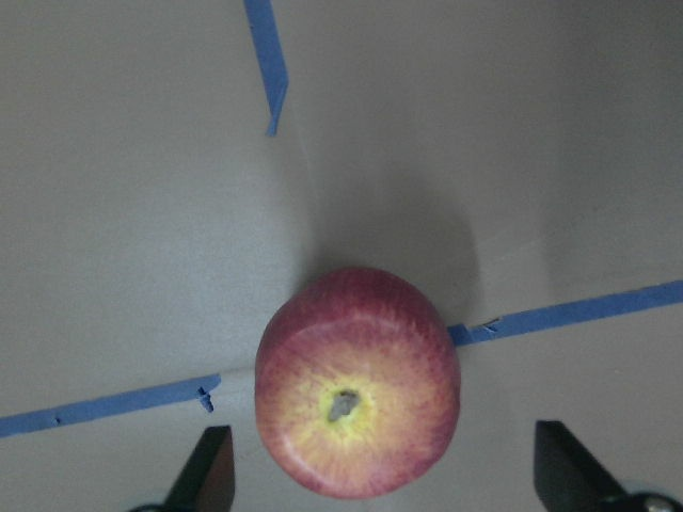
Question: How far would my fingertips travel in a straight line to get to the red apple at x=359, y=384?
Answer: Approximately 22 mm

